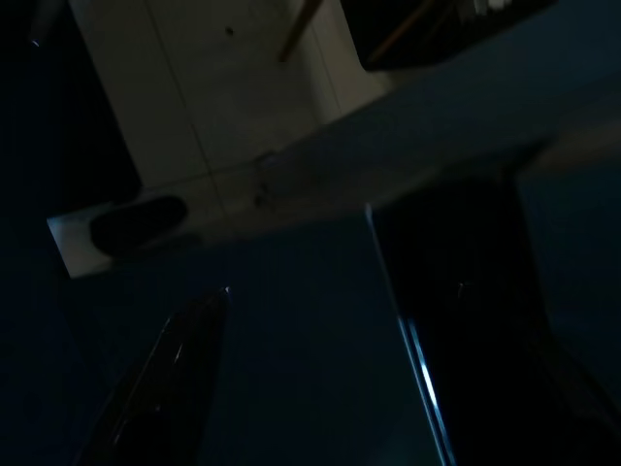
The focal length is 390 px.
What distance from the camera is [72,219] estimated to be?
0.77 metres

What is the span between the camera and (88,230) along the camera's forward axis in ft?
2.56

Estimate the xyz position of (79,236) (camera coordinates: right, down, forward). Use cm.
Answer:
(-45.6, 2.0, 76.8)

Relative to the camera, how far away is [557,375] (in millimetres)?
67

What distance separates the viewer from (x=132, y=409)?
0.213 ft

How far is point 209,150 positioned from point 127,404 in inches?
38.25

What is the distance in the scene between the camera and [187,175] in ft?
3.04

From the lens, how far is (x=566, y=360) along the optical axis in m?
0.07

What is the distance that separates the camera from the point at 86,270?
0.76 meters

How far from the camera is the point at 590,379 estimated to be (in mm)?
66

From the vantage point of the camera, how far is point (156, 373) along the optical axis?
0.235 feet

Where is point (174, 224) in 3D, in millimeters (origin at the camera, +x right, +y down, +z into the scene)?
(-307, -4, 879)

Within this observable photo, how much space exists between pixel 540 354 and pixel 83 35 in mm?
1046

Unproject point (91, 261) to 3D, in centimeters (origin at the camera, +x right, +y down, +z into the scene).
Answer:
(-43.4, 7.0, 77.4)
